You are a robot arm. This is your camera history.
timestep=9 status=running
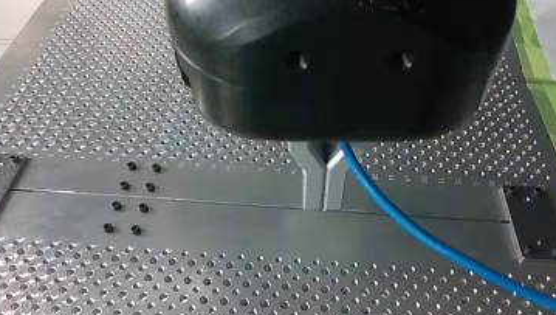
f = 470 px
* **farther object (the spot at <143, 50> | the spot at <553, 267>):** The spot at <143, 50>
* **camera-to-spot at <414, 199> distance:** 0.55 m
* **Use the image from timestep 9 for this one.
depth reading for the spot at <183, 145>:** 0.61 m
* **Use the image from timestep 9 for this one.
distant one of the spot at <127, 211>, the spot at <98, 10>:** The spot at <98, 10>
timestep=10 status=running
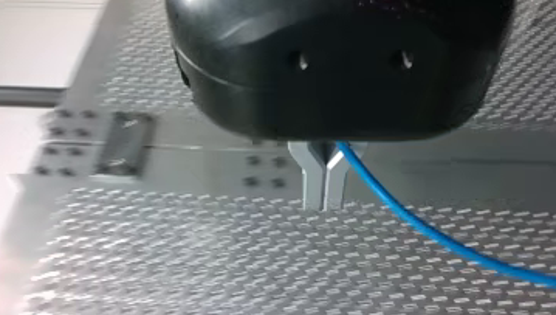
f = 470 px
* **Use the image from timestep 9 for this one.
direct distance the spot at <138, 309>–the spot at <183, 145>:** 0.22 m
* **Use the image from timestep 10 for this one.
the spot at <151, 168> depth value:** 0.54 m
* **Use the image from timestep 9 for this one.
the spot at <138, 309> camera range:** 0.46 m
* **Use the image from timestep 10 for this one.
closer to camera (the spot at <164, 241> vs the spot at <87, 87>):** The spot at <164, 241>
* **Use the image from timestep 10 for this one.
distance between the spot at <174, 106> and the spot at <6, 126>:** 0.22 m
